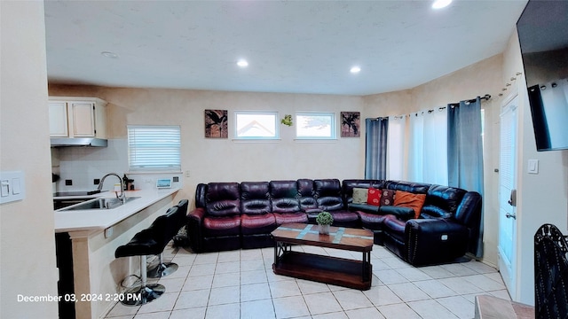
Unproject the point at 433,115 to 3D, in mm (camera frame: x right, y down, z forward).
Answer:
(2516, -739, 3934)

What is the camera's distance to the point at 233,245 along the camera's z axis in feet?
12.0

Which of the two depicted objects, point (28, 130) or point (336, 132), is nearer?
point (28, 130)

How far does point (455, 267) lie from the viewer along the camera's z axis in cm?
309

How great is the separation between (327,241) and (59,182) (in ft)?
15.3

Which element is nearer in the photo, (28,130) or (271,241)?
(28,130)

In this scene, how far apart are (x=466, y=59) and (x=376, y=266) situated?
3.02 metres

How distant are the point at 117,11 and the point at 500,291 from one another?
4.67 meters

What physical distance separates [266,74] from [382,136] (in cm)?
266

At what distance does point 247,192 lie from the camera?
14.2ft

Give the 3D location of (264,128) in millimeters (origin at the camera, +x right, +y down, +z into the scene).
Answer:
(-390, -625, 4773)

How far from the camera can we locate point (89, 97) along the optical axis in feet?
12.7

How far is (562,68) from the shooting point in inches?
46.8

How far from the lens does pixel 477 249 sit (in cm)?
321

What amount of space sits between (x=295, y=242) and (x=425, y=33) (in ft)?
8.80

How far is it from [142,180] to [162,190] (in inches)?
23.8

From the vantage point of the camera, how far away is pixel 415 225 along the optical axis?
10.0 feet

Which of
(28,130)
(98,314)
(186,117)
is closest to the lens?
(28,130)

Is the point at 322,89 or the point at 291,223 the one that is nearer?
the point at 291,223

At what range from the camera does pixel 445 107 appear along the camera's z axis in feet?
12.2

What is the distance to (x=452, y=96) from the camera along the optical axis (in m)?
3.64

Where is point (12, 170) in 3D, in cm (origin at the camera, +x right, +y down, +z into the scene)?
(-103, 4, 89)

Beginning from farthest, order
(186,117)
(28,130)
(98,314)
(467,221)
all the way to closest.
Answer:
(186,117)
(467,221)
(98,314)
(28,130)
